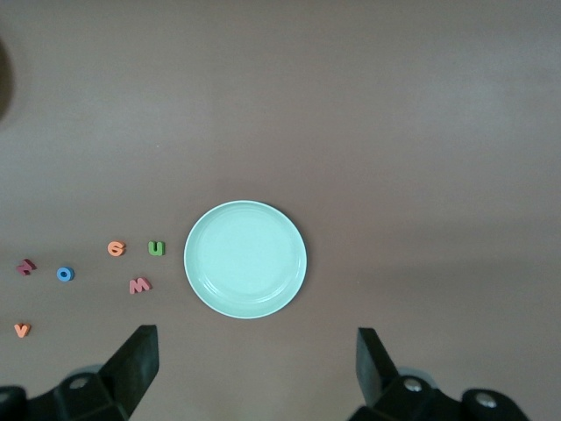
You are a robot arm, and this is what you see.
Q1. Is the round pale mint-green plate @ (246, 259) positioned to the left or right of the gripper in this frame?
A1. Left

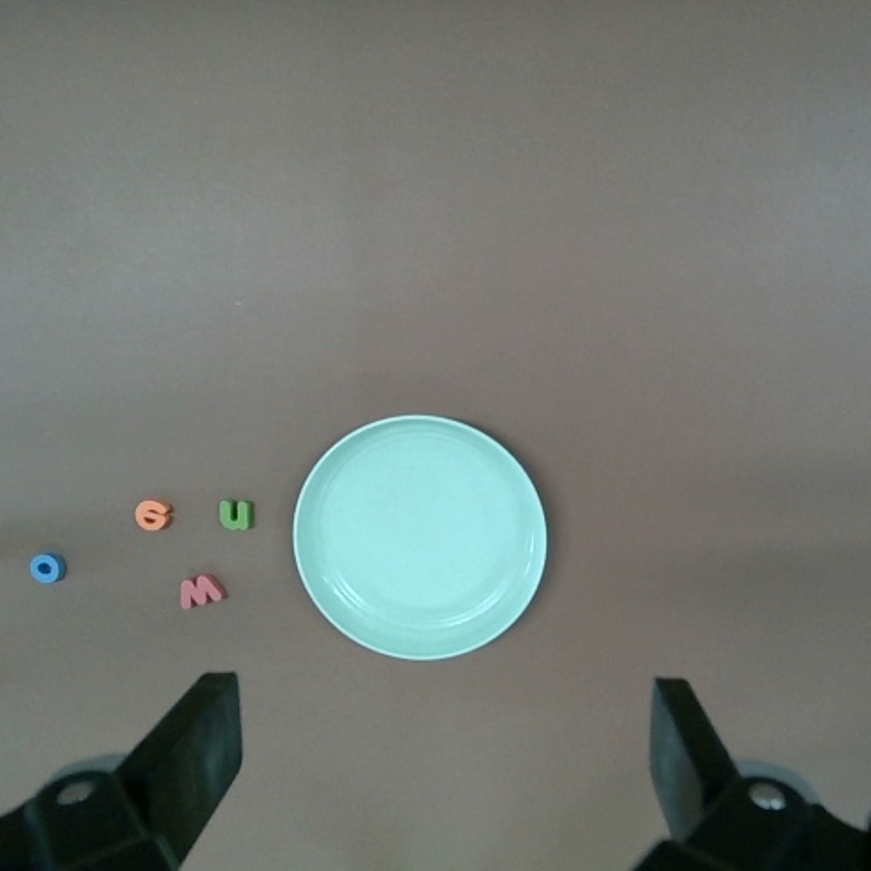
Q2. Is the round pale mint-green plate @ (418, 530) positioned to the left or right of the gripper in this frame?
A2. Left

